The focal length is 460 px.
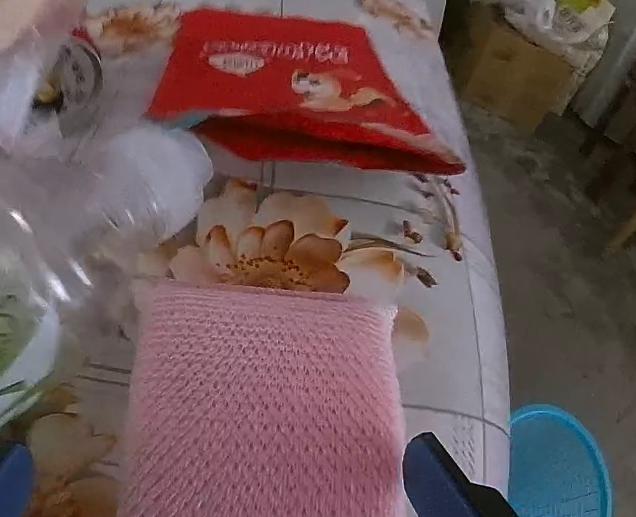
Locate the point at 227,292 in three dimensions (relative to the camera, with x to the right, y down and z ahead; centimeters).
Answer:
(-2.9, 1.1, 14.2)

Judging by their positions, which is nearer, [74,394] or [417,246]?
[74,394]

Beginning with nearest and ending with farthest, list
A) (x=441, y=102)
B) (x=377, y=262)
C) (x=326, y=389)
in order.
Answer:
1. (x=326, y=389)
2. (x=377, y=262)
3. (x=441, y=102)

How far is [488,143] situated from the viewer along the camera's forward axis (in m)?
1.173

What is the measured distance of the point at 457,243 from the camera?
0.222 meters

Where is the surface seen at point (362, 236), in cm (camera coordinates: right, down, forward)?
(2.0, -1.0, 20.1)

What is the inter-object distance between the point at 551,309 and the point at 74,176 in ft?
3.194

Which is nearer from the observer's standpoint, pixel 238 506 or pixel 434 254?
pixel 238 506

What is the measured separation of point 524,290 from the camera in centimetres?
89.3

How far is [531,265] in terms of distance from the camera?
3.097 feet

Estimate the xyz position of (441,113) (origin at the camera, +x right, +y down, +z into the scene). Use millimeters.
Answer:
(90, -101, 301)

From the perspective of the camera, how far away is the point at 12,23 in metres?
0.137

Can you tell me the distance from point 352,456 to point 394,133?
12.7 cm

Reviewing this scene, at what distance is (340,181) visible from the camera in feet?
0.716

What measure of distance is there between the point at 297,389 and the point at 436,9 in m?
1.531

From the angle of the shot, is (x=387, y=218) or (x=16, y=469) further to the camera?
(x=387, y=218)

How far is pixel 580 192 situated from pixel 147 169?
137.2 cm

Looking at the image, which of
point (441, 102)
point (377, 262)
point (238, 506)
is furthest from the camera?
point (441, 102)

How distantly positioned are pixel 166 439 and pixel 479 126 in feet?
4.241

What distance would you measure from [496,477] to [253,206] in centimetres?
15.7

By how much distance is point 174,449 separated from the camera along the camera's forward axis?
10.8 cm

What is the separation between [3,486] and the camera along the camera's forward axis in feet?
0.233

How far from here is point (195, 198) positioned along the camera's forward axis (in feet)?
0.491
